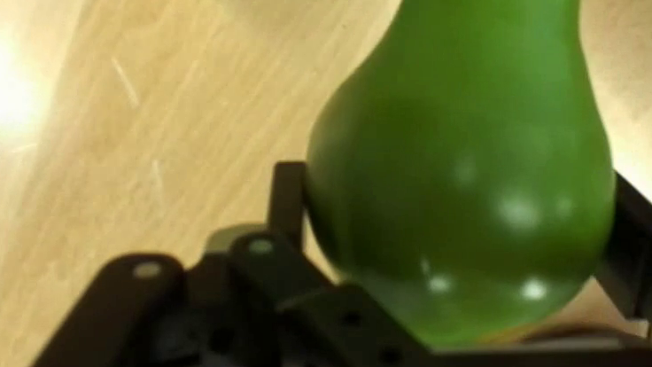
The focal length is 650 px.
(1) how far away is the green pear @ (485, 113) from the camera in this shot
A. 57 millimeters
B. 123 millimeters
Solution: B
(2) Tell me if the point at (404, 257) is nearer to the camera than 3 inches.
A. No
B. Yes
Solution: A
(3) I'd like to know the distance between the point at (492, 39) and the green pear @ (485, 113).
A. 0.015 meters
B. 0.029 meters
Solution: A
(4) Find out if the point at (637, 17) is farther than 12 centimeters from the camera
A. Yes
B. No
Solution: A
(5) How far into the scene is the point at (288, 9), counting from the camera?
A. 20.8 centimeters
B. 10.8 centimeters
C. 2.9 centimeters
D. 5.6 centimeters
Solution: A
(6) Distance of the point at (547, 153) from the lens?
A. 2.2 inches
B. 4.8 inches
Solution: B
